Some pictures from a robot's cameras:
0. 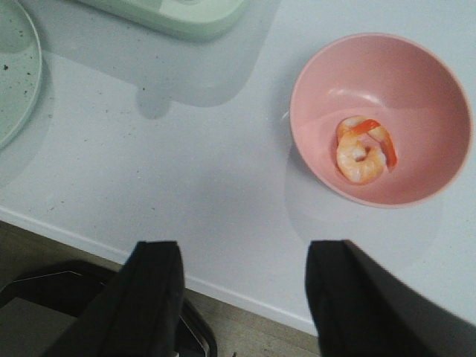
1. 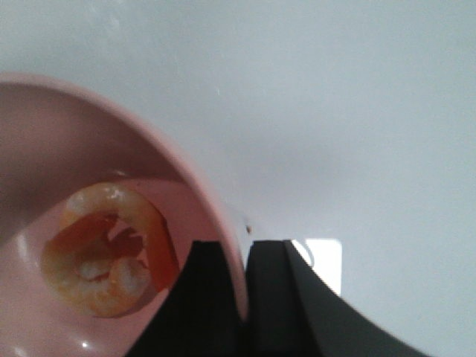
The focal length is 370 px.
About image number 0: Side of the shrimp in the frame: right.
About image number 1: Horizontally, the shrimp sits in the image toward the left.
